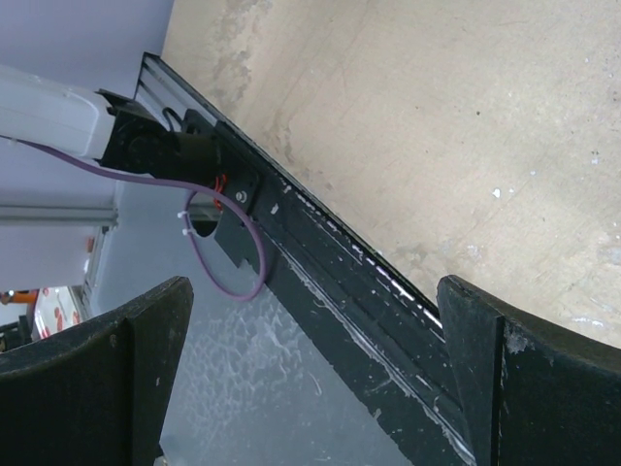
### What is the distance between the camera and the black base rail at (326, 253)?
~40.7 cm

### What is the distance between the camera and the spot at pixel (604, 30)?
~24.3 cm

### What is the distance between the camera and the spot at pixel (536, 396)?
~8.1 cm

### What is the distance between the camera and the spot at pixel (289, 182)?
~45.7 cm

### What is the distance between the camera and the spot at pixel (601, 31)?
~24.4 cm

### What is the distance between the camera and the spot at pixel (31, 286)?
~99.2 cm

